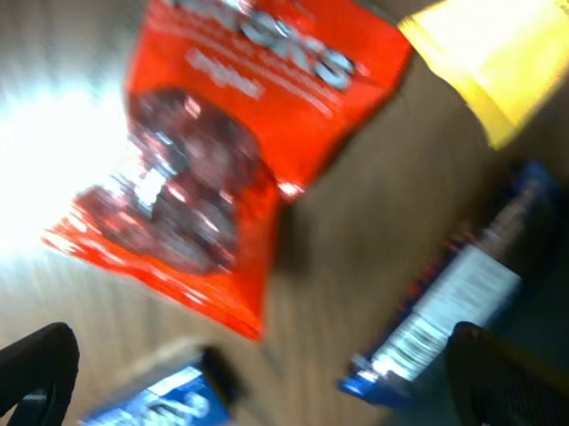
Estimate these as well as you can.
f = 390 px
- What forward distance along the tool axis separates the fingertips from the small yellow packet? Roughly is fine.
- I'd say 93 millimetres.
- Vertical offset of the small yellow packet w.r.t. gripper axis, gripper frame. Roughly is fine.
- It's 68 millimetres up.
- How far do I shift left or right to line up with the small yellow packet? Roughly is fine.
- It comes to 96 millimetres right.
